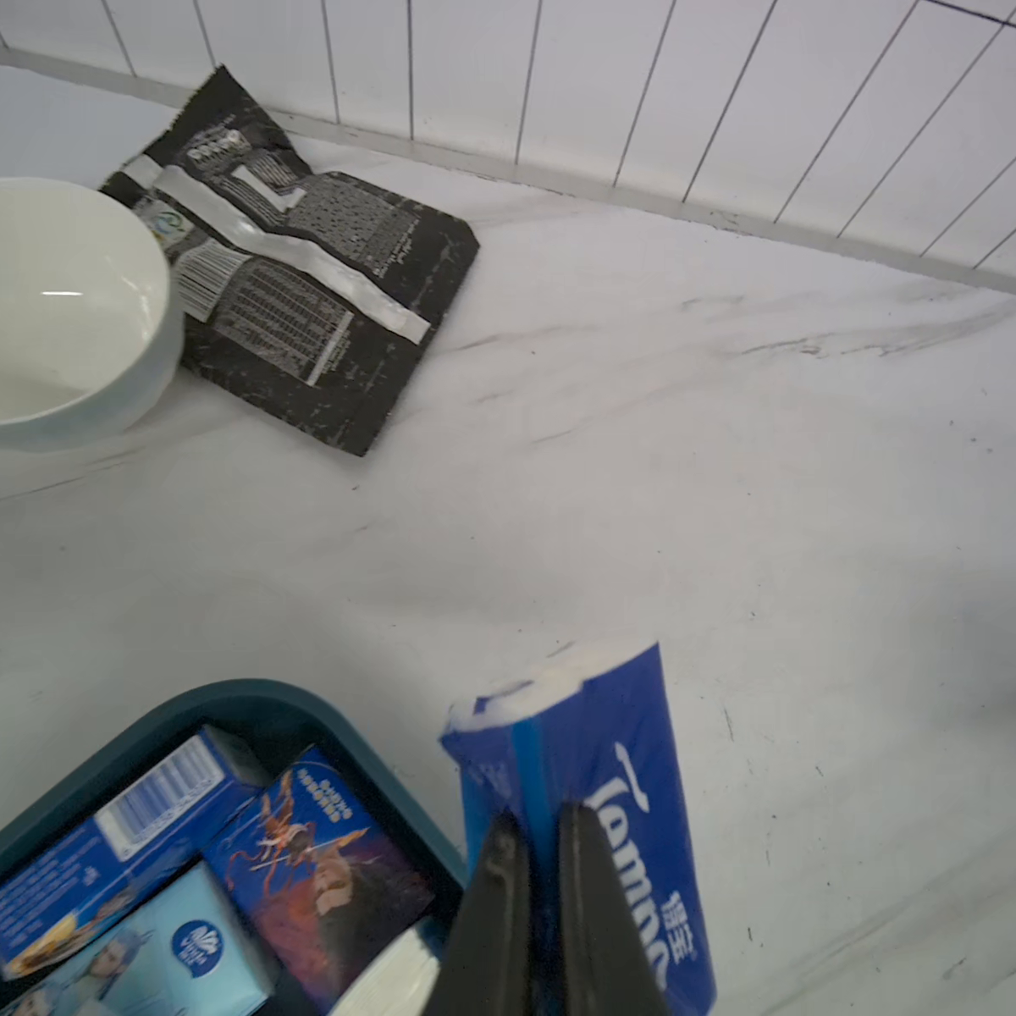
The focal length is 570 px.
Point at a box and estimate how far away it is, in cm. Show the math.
Pixel: (150, 831)
Opposite edges: (90, 817), (149, 892)
Size in the image = √((149 - 90)² + (892 - 817)²) = 95 px
Actual size ≈ 3.1 cm
Depth = focal length · actual size / size in the image = 570 · 3.1 / 95 = 18.6 cm
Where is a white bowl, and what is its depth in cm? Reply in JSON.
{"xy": [3, 319], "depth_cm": 27.0}
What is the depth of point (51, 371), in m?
0.279
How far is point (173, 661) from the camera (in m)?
0.253
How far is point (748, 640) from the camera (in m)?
0.306
